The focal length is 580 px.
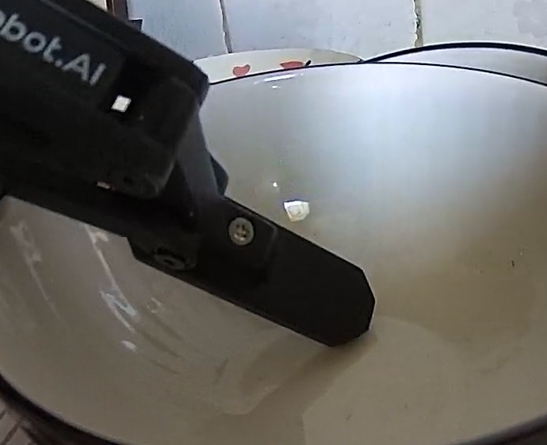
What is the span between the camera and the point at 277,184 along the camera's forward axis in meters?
0.144

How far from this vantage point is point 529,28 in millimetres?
307

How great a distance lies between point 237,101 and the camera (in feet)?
0.465

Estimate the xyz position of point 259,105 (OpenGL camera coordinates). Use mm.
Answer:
(-4, 28, -142)

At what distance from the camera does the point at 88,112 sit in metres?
0.075

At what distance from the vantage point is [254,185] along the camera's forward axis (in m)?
0.144

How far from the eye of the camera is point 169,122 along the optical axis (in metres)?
0.080

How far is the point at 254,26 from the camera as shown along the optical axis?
16.28 inches

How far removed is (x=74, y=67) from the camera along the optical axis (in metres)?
0.072

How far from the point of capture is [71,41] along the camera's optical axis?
7.1 cm
